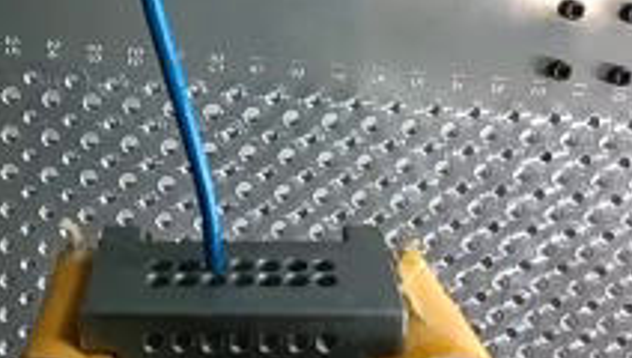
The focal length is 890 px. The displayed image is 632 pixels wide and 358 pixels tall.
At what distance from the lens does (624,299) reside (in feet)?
1.644

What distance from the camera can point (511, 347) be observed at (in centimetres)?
50.4

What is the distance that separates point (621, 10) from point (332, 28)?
0.139 m

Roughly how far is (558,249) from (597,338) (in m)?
0.059

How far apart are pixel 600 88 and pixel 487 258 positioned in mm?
103

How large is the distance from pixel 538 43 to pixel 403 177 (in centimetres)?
9.2

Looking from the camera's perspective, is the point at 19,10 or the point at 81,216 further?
the point at 81,216

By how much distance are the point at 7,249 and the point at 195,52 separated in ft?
0.474

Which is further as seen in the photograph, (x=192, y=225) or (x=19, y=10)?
(x=192, y=225)

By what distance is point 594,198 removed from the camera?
0.479 metres

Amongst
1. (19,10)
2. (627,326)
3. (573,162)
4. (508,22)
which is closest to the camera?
(19,10)

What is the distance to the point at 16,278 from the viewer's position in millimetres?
462

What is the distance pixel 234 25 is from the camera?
429mm

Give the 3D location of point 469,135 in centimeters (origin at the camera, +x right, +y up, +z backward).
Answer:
(7.7, 2.2, -46.1)

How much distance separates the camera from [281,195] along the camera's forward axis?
463 millimetres

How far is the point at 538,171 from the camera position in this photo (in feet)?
1.546

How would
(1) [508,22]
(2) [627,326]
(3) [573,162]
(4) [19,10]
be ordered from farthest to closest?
(2) [627,326]
(3) [573,162]
(1) [508,22]
(4) [19,10]

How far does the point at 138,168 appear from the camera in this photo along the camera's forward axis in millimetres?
448

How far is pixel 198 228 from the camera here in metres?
0.462

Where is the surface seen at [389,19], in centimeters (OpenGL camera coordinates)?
(3.5, 7.7, -43.7)

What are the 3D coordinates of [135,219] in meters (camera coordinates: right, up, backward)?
(-0.093, -0.021, -0.457)

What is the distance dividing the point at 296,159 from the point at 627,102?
0.545 feet

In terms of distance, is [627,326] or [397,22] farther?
[627,326]
